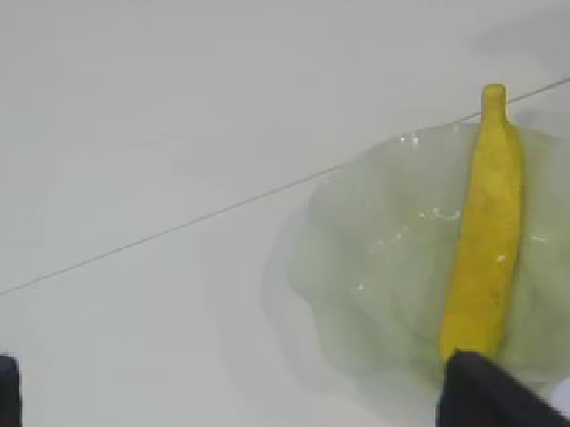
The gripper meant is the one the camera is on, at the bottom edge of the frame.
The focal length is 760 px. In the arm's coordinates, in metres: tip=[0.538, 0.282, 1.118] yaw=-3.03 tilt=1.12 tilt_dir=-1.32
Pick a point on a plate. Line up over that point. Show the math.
Plate: at (368, 264)
Going straight down, the gripper lands: below the picture
Offset right in the picture ≈ 0.016 m
Offset up in the picture ≈ 0.282 m
Picture right, in the arm's axes = (cos(yaw), sin(yaw)) = (cos(-3.03), sin(-3.03)) = (-0.994, -0.111)
Picture up, in the arm's axes = (-sin(yaw), cos(yaw)) = (0.111, -0.994)
Move = offset right · picture right + offset up · picture up = 0.016 · (-0.994, -0.111) + 0.282 · (0.111, -0.994) = (0.015, -0.282) m
Goal = tip + move = (0.538, 0.282) + (0.015, -0.282) = (0.553, 0.000) m
Length of the move = √(0.015² + (-0.282)²) = 0.282 m
Lined up to begin with (within 0.02 m)? 0.282 ≥ 0.02, so no
